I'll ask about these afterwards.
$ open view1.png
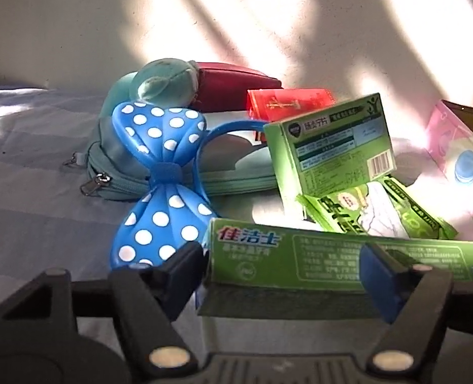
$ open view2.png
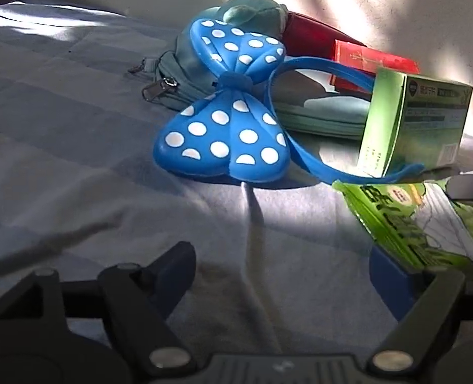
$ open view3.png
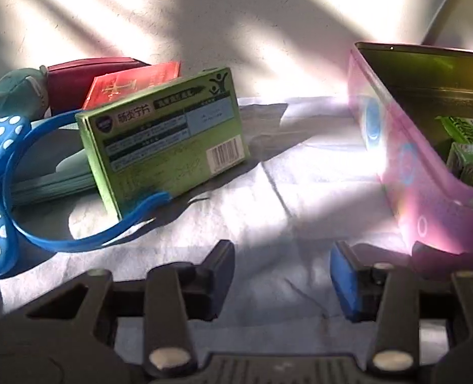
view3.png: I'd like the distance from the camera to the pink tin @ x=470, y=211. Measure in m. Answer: 0.170m
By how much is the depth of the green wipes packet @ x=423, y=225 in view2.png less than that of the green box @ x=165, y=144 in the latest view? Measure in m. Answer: 0.072m
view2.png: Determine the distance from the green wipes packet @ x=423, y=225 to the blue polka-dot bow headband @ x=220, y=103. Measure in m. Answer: 0.143m
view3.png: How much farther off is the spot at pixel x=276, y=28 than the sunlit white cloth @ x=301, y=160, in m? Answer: 0.076m
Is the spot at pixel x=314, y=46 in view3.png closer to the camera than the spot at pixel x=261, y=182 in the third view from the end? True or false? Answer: false
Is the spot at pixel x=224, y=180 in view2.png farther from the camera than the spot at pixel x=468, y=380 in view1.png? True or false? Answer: true
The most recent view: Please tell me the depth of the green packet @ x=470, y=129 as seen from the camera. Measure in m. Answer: 0.306m
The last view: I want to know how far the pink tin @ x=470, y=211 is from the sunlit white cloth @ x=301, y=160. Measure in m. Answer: 0.168m
